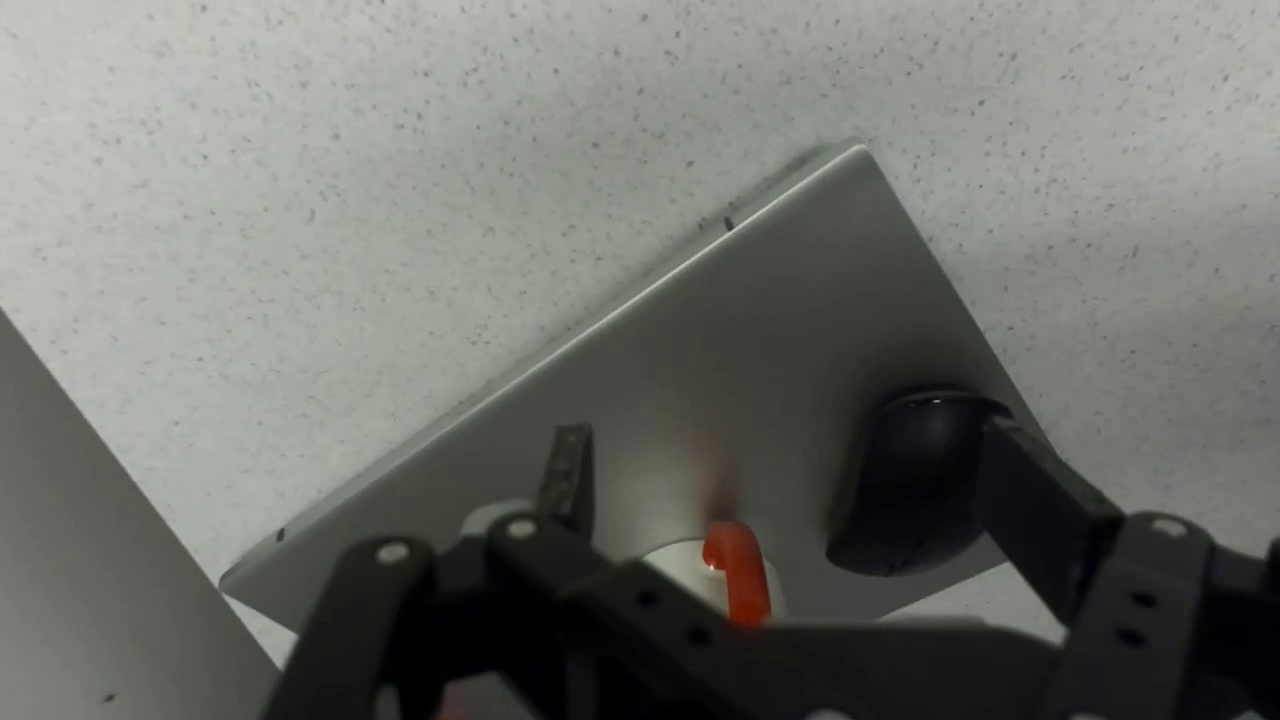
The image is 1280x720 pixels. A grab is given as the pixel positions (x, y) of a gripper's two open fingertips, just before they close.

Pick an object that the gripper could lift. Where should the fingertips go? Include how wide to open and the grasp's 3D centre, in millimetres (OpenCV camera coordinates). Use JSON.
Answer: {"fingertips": [[820, 475], [982, 481]], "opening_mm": 71, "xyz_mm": [111, 50, 317]}

